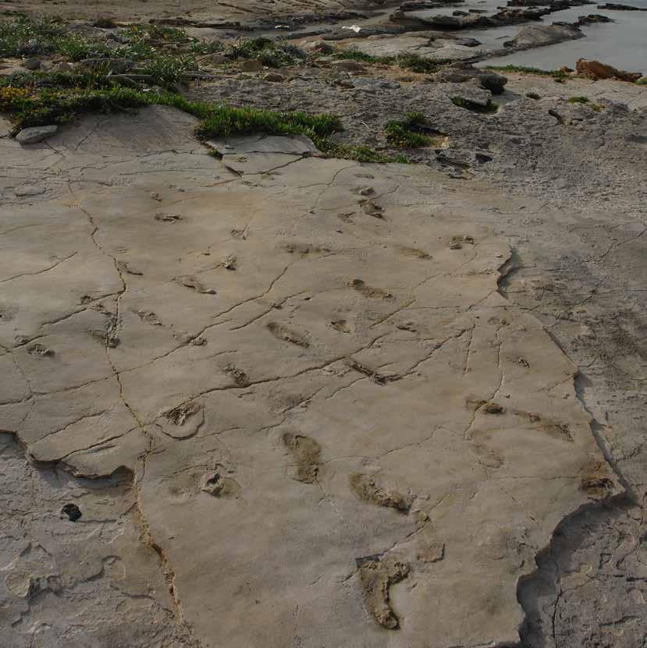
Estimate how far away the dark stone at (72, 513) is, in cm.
294.3
